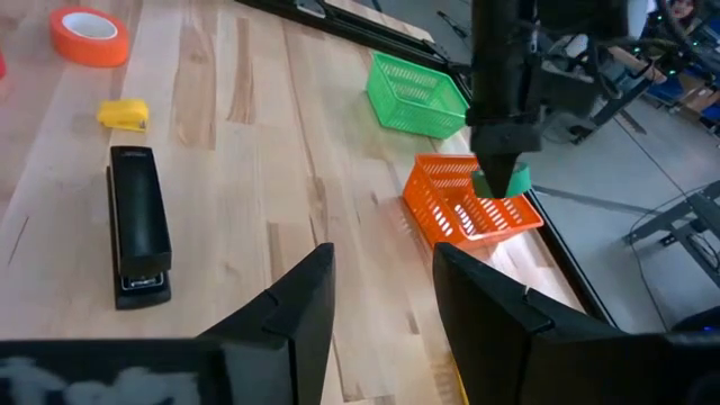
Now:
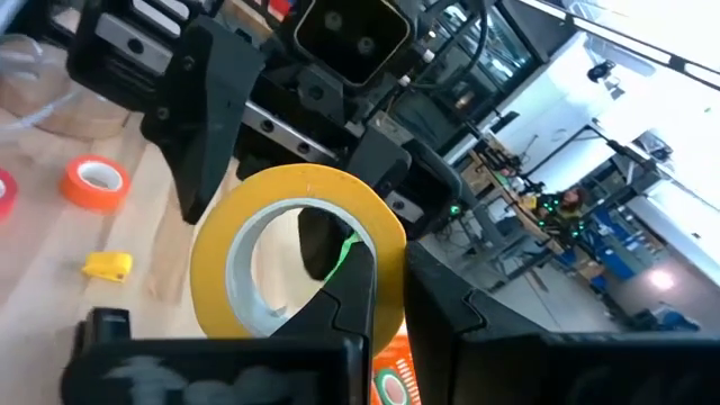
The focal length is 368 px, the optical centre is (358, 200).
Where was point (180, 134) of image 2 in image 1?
moved
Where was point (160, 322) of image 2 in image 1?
[196, 166]
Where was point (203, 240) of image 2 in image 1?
moved
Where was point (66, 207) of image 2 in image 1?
[67, 67]
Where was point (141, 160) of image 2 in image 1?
[140, 15]
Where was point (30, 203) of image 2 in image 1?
[26, 62]
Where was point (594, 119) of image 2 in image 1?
out of view
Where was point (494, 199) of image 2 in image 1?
[576, 35]
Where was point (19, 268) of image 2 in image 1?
[32, 123]
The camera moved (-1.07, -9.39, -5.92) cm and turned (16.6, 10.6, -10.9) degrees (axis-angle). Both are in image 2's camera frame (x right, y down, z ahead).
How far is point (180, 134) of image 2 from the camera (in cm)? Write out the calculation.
Match in image 1: it moved, so can't triangulate
Depth ≈ 14.8 cm
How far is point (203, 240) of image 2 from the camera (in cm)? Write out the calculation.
Match in image 1: it moved, so can't triangulate
Depth ≈ 10.0 cm
